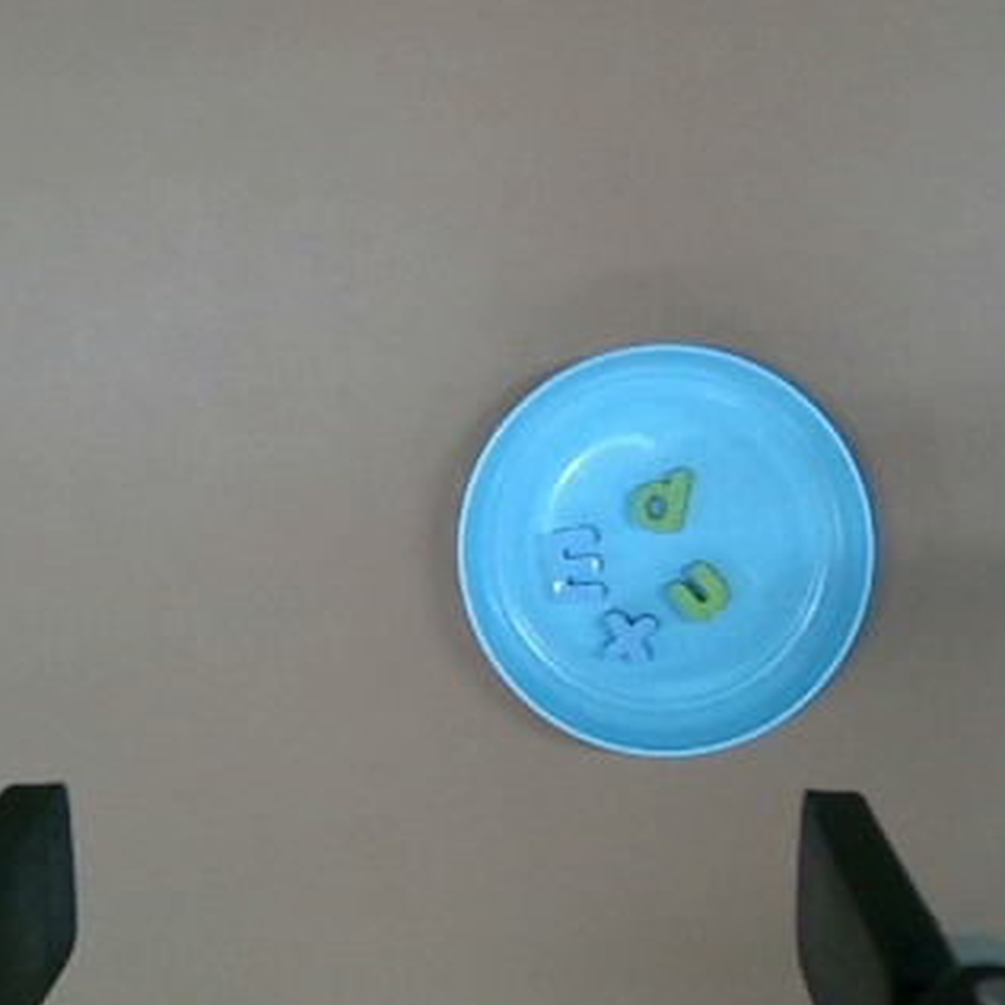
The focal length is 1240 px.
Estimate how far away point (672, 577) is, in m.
0.614
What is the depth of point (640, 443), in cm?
61.3
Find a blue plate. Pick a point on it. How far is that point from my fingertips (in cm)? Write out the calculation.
Where the fingertips would meet: pixel (435, 861), depth ≈ 16.4 cm
Blue plate: pixel (669, 548), depth ≈ 61.4 cm
Ahead = object depth - fingertip depth = 61.4 - 16.4 = 45.0 cm
Right of the fingertips ≈ 8.8 cm
Down from the fingertips ≈ 1.4 cm
Straight-line distance = √(ahead² + right² + down²) = √(45.0² + 8.8² + 1.4²) = 45.9 cm
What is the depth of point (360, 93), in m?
0.621
